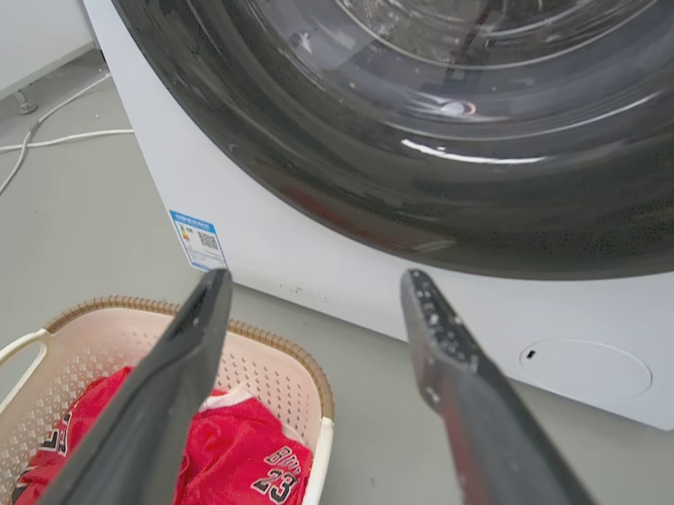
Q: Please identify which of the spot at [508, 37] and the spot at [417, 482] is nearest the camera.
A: the spot at [508, 37]
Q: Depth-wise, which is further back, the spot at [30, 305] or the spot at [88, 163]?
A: the spot at [88, 163]
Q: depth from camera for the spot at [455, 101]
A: 0.291 m
